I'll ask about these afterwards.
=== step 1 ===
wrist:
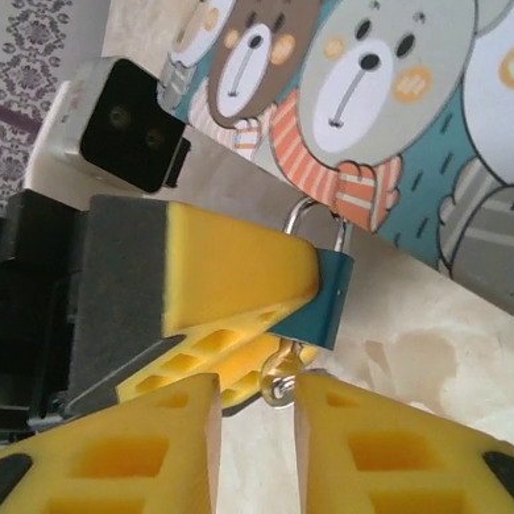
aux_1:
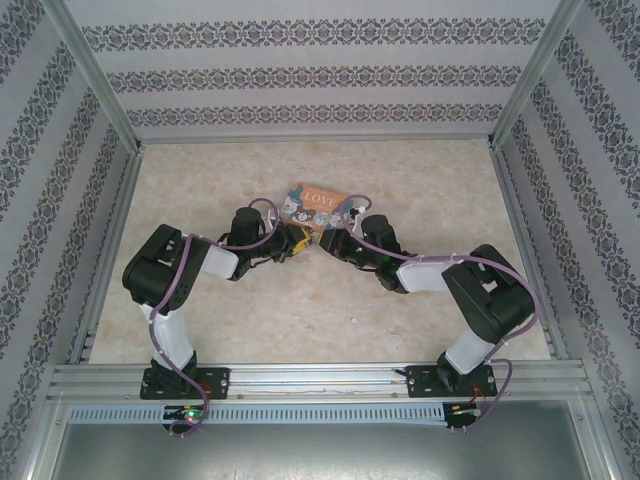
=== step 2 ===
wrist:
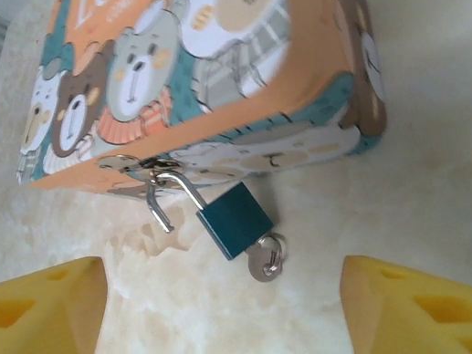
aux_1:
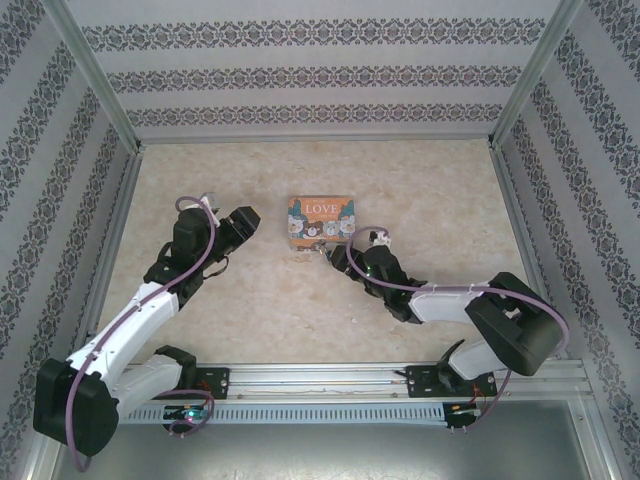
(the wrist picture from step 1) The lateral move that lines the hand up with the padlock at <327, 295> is 18 millimeters to the right.
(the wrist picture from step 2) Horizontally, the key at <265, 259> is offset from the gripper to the right.
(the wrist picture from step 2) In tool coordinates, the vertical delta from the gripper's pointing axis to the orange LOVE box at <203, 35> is 53 millimeters up.
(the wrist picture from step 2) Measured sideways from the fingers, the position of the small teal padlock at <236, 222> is 5 millimeters to the right.
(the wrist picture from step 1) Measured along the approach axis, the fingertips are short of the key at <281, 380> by 35 millimeters.
